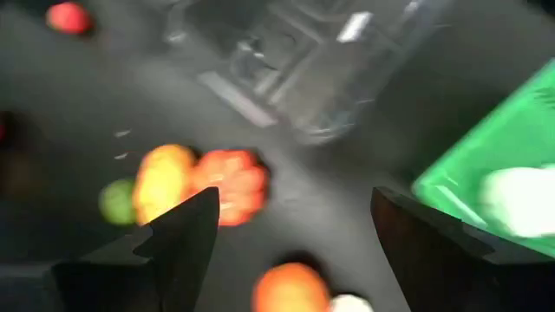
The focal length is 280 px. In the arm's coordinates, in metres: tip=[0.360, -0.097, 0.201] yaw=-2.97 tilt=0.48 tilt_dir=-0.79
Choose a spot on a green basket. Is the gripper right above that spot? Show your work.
Green basket: pixel (509, 142)
Spot straight below the gripper: (339, 178)
Gap right in the image ~ 0.158 m
Gap up in the image ~ 0.037 m
Image right, in the arm's axes = (cos(yaw), sin(yaw)) = (cos(-2.97), sin(-2.97)) = (-0.985, -0.171)
Image up, in the arm's axes = (-sin(yaw), cos(yaw)) = (0.171, -0.985)
Move = gap right * image right + gap up * image up = 0.158 * (-0.985, -0.171) + 0.037 * (0.171, -0.985) = (-0.149, -0.063) m
New position = tip + move = (0.360, -0.097) + (-0.149, -0.063) = (0.211, -0.160) m
Length of the move = sqrt((-0.149)**2 + (-0.063)**2) = 0.162 m
Lined up (within 0.02 m)? 0.162 >= 0.02, so no
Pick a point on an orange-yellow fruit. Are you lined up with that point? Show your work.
Orange-yellow fruit: pixel (291, 289)
Spot straight below the gripper: (339, 178)
Gap right in the image ~ -0.040 m
Gap up in the image ~ -0.102 m
Image right, in the arm's axes = (cos(yaw), sin(yaw)) = (cos(-2.97), sin(-2.97)) = (-0.985, -0.171)
Image up, in the arm's axes = (-sin(yaw), cos(yaw)) = (0.171, -0.985)
Move = gap right * image right + gap up * image up = -0.040 * (-0.985, -0.171) + (-0.102) * (0.171, -0.985) = (0.022, 0.107) m
New position = tip + move = (0.360, -0.097) + (0.022, 0.107) = (0.382, 0.010) m
Length of the move = sqrt(0.022**2 + 0.107**2) = 0.109 m
Lined up (within 0.02 m)? 0.109 >= 0.02, so no
